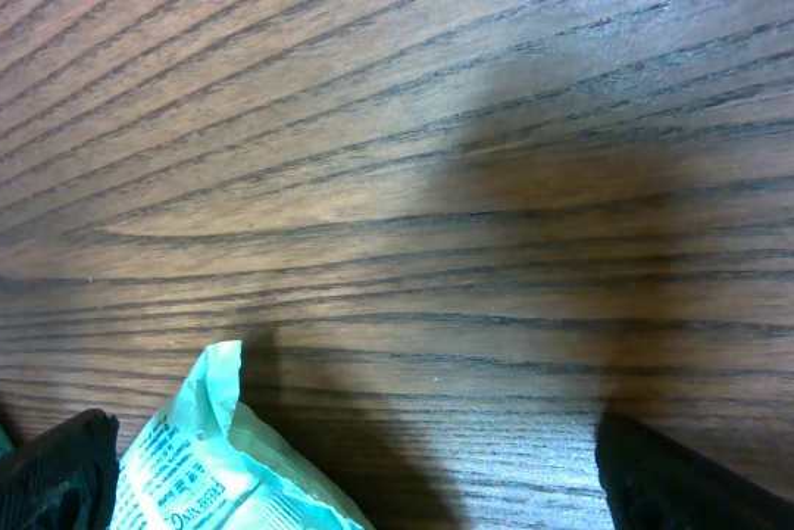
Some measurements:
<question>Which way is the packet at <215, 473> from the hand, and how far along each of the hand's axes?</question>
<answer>left 0.034 m, then down 0.014 m, then forward 0.003 m</answer>
